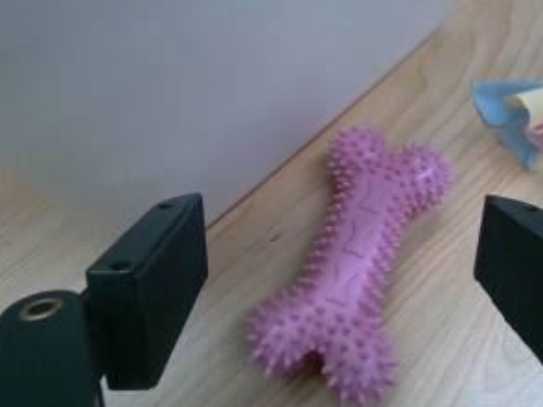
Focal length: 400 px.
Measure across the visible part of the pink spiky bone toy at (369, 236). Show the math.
Physical size ≈ 9.8 cm
Endpoints: (319, 358), (406, 147)
Size in pixels = √((406 − 319)² + (358 − 147)²) = 228 px
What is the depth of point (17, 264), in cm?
18.3
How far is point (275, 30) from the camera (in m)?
0.14
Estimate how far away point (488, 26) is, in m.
0.26
